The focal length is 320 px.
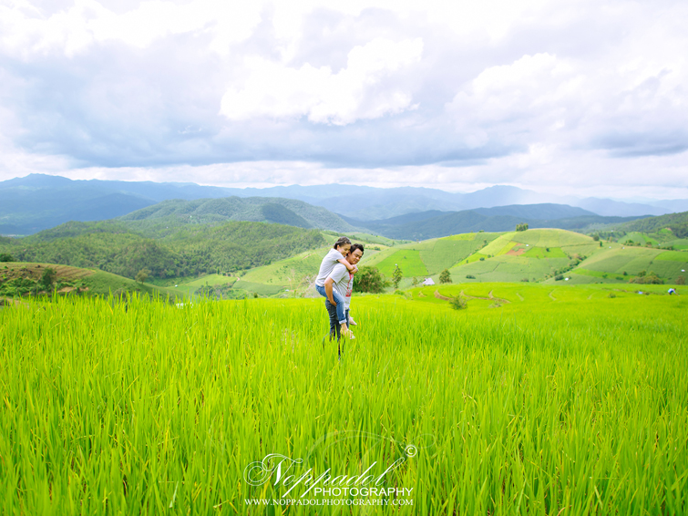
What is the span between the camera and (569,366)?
169 inches

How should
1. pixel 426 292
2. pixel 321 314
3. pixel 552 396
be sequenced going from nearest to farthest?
pixel 552 396 → pixel 321 314 → pixel 426 292

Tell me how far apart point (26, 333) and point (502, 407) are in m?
6.26

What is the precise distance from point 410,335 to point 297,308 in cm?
371

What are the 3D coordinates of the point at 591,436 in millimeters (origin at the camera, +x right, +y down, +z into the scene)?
(1847, 1336, 2385)

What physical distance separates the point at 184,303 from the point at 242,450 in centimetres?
534

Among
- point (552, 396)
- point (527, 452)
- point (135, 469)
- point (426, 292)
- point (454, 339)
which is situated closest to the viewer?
point (135, 469)

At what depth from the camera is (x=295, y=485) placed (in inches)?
71.4

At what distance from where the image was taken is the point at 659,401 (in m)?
3.51

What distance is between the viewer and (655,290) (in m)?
71.9

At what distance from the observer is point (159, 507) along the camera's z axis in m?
1.61

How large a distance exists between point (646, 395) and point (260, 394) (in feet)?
13.0

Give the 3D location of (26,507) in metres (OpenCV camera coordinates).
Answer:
(-1.68, 1.32, 1.70)

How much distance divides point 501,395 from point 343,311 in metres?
2.69

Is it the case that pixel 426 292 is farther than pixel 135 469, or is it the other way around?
pixel 426 292

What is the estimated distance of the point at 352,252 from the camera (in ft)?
18.4

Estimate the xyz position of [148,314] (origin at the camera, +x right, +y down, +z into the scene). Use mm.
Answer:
(-3471, 1015, 5693)

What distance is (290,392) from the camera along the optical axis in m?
3.01

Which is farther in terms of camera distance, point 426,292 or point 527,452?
point 426,292

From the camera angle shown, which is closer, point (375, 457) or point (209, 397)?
point (375, 457)

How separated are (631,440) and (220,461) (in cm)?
300

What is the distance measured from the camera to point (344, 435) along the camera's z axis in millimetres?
2382

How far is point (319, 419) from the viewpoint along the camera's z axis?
2537 mm
